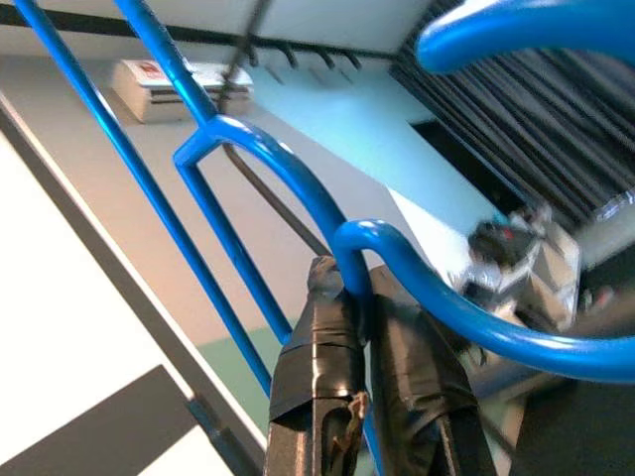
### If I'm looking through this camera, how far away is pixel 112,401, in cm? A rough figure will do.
~75 cm

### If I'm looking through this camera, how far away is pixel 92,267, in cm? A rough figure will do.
~93 cm

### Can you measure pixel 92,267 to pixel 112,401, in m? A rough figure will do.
~0.33 m

